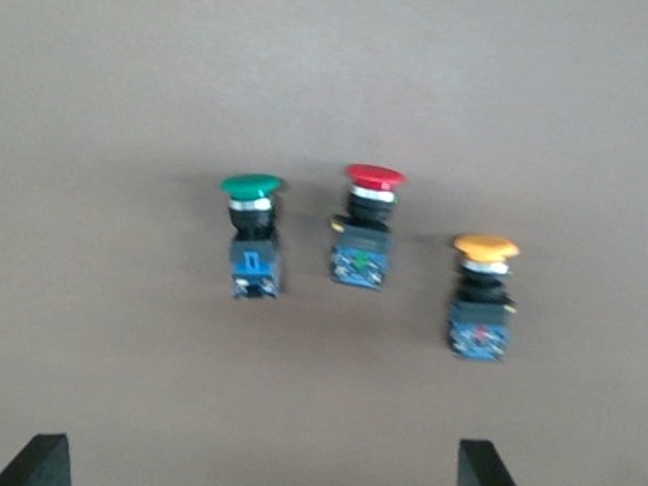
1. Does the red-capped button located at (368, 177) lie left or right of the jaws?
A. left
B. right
B
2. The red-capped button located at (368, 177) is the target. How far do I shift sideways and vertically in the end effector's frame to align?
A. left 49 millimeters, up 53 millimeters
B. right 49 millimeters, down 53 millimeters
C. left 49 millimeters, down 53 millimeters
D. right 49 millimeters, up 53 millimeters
D
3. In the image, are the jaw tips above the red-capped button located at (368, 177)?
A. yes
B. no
B
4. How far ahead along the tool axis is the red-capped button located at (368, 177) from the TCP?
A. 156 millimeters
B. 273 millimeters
B
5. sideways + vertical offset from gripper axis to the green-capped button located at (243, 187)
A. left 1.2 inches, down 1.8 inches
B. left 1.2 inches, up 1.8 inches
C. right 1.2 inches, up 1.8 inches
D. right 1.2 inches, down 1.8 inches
B
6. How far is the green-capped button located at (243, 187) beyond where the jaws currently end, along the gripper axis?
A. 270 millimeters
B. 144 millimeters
A
